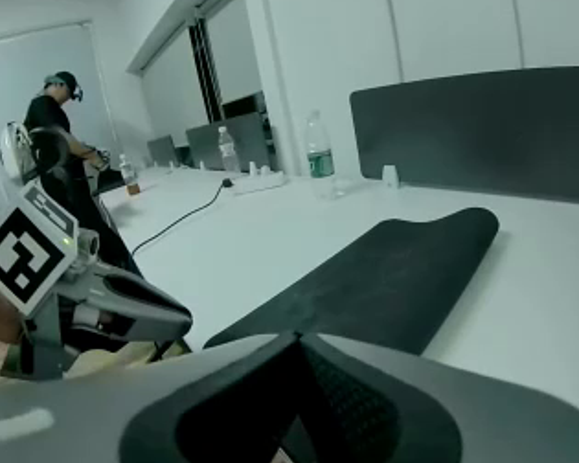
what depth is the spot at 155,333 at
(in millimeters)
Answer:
238mm.
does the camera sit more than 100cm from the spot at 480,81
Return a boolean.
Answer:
False
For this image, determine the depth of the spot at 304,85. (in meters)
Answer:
0.863m.
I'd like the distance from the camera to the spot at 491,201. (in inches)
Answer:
18.8in.
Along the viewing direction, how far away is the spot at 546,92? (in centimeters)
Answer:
32.7cm.
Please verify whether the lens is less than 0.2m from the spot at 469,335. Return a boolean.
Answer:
False
